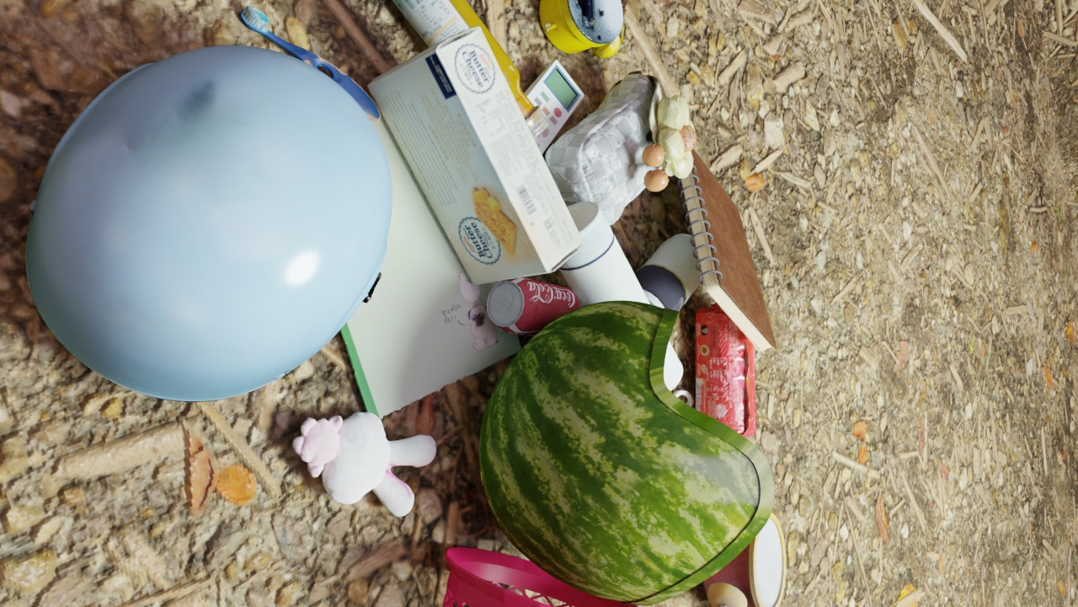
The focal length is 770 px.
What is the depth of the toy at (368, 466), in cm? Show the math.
Opposite edges: (293, 446), (413, 493)
Real span parallel to the image plane ≈ 10.7 cm
Span in pixels = √((413 - 293)² + (493 - 446)²) = 129 px
Distance = focal length × real span / span in pixels = 770 × 10.7 / 129 = 63.9 cm
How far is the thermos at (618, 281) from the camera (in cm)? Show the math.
Opposite edges: (569, 205), (674, 388)
Real span parallel to the image plane ≈ 22.2 cm
Span in pixels = √((674 - 569)² + (388 - 205)²) = 211 px
Distance = focal length × real span / span in pixels = 770 × 22.2 / 211 = 81.0 cm
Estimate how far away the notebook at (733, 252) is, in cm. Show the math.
Opposite edges: (696, 152), (751, 341)
Real span parallel to the image plane ≈ 23.1 cm
Span in pixels = √((751 - 696)² + (341 - 152)²) = 197 px
Distance = focal length × real span / span in pixels = 770 × 23.1 / 197 = 90.3 cm
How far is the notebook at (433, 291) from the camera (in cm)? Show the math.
Opposite edges: (371, 121), (511, 354)
Real span parallel to the image plane ≈ 24.5 cm
Span in pixels = √((511 - 371)² + (354 - 121)²) = 272 px
Distance = focal length × real span / span in pixels = 770 × 24.5 / 272 = 69.4 cm
